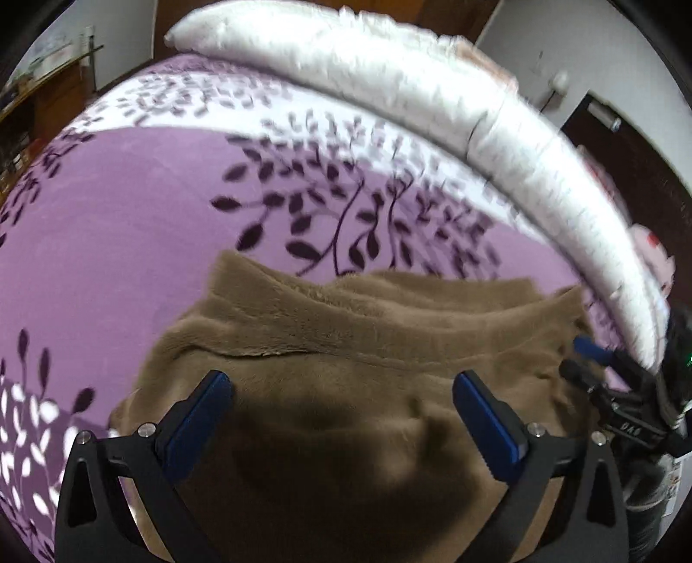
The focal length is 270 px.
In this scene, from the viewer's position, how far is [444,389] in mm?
147

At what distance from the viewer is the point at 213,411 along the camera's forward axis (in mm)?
88

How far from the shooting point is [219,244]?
0.176 meters

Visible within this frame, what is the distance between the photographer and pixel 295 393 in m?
0.123

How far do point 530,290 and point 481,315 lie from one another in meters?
0.114

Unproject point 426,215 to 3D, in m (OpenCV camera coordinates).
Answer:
(0.091, -0.085, 0.261)

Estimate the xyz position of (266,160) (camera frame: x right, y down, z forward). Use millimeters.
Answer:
(-72, -131, 228)

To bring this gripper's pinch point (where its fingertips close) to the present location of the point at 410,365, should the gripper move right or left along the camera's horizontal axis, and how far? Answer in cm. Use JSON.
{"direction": "right", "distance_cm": 4.2}

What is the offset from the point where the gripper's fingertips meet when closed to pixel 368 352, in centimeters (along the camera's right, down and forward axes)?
(1.6, -0.3, 1.4)

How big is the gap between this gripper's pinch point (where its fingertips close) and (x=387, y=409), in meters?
0.036

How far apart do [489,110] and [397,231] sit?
30.2cm

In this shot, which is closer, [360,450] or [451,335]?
[360,450]

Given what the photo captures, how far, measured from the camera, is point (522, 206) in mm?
359

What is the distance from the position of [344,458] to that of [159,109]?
1.417 feet

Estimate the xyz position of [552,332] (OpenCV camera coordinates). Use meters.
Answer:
(0.217, 0.037, 0.206)

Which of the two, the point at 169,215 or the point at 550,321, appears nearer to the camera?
the point at 169,215

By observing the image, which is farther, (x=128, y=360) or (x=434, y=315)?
(x=434, y=315)

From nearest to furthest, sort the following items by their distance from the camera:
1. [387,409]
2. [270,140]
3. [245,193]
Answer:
[387,409]
[245,193]
[270,140]

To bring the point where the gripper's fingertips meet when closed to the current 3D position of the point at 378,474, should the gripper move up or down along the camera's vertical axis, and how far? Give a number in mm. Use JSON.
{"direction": "down", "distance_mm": 54}

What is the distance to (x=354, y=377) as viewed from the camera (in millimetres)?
135

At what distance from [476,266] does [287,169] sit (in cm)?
21.3

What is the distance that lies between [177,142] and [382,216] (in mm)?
233

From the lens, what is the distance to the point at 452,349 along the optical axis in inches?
6.46

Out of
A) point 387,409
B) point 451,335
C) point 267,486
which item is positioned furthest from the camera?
point 451,335

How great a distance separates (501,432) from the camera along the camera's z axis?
6.4cm

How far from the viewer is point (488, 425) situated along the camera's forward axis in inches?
2.83

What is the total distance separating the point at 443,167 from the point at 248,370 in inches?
14.28
